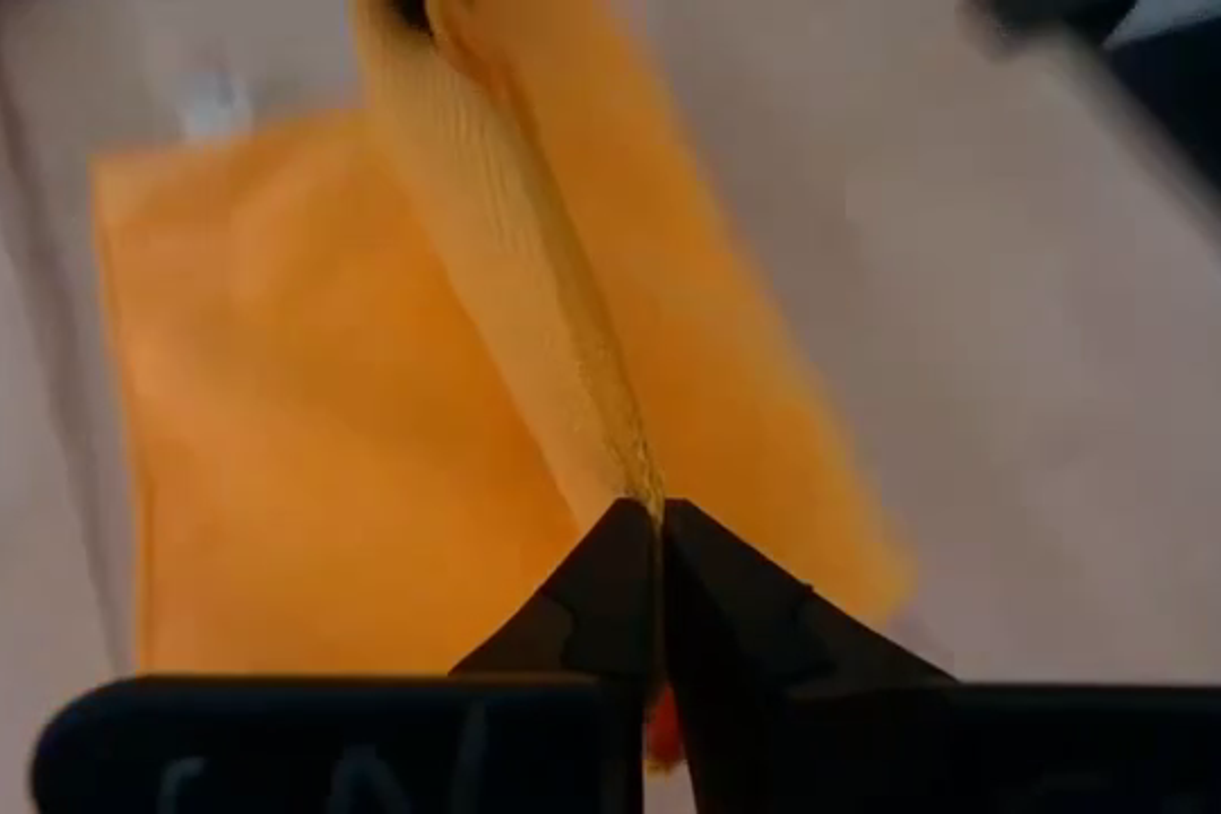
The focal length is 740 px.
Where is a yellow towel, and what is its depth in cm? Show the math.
Position in the image: (448, 340)
Edge pixels: (118, 363), (766, 300)
Size in the image = √((766 - 118)² + (363 - 300)²) = 651 px
Real size ≈ 18.1 cm
Distance = focal length · real size / size in the image = 740 · 18.1 / 651 = 20.6 cm
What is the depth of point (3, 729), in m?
0.171
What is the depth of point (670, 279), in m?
0.210
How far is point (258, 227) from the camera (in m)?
0.214
